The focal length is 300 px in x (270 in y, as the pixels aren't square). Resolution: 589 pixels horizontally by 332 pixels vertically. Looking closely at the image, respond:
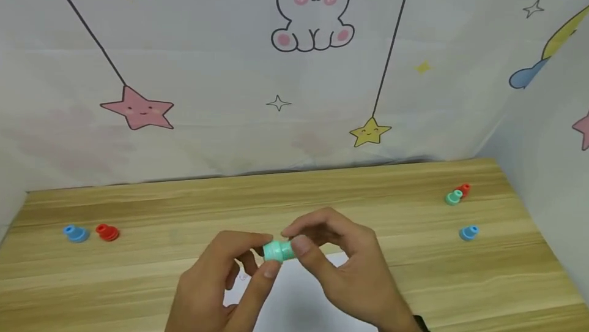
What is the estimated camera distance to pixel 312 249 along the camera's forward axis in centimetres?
26.6

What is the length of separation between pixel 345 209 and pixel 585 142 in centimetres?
44.9

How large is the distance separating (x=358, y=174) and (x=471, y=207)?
0.816 feet

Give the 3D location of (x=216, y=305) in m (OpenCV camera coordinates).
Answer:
(-0.062, 0.124, 0.255)

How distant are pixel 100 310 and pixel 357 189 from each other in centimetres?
48.3

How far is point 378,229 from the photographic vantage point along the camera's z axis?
58.2 cm

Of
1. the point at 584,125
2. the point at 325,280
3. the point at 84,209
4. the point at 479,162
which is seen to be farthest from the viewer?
the point at 479,162

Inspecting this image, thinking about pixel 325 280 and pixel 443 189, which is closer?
pixel 325 280

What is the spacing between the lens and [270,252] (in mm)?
281

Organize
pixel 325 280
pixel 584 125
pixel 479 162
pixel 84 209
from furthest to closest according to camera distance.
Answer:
pixel 479 162 → pixel 84 209 → pixel 584 125 → pixel 325 280

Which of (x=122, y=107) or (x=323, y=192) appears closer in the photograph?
(x=122, y=107)

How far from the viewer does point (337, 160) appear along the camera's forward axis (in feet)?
2.195

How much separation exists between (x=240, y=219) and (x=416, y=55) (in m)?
0.451

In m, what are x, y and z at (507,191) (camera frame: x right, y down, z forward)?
(0.471, 0.063, 0.624)

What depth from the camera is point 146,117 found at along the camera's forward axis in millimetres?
513

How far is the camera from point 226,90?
1.543 ft

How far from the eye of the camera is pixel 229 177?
65.6 centimetres

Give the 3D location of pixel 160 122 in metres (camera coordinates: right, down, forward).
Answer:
(-0.223, -0.083, 0.525)

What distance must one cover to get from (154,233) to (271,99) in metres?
0.344

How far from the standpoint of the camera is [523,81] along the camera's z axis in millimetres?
478

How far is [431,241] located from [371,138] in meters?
0.256

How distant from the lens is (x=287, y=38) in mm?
399
